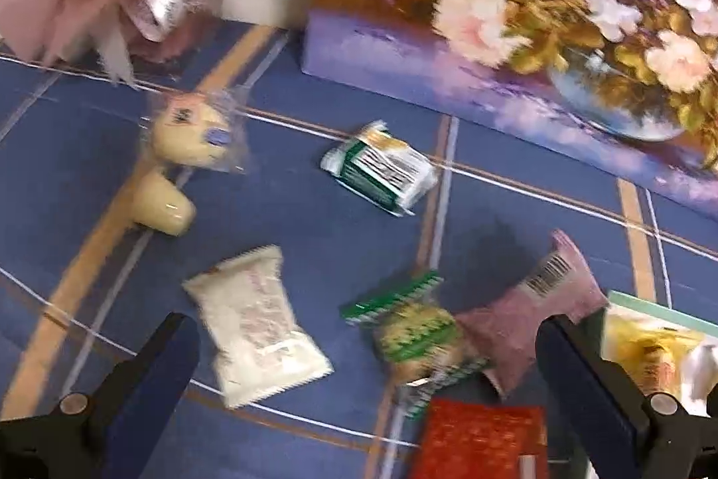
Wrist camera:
**Question:** If the pink packet at (527, 317) started tipping sideways toward the green-wrapped biscuit at (417, 337), which side of the pink packet at (527, 317), right or left as the camera sees it, would need a brace?
**Answer:** left

**Question:** Which direction should a lid resting on the red packet at (460, 477) be shifted in the image to cover the white packet at (258, 324) instead, left or right?
**Answer:** left

**Question:** If the gripper always grabs whichever remaining object is closest to the camera, would it grab the red packet at (460, 477) earlier than the green-and-white packet at (381, 168)?
**Answer:** yes

**Question:** If this photo were flipped vertically, which side would the pink packet at (527, 317) be on, right or left?
**Answer:** right

**Question:** If this photo were flipped upside down, would the green-and-white packet at (381, 168) appear above the red packet at (460, 477)?
**Answer:** no

**Question:** A curtain is lowered over the photo from its top edge. Which of the white packet at (258, 324) or the green-and-white packet at (381, 168) gets covered first?
**Answer:** the green-and-white packet

